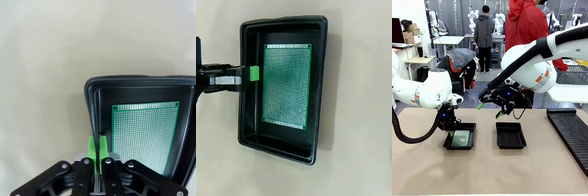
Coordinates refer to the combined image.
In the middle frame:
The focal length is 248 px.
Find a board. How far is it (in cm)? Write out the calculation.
Pixel: (287, 86)
Opposite edges: (284, 125), (288, 43)
Span in the image = sqrt((288 - 284)^2 + (125 - 43)^2) = 82 px
Real span: about 12.0 cm
Distance = focal length * real span / span in the image = 248 * 12.0 / 82 = 36.3 cm
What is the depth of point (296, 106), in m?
0.351
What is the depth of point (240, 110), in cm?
36.9
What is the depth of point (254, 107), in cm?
38.4
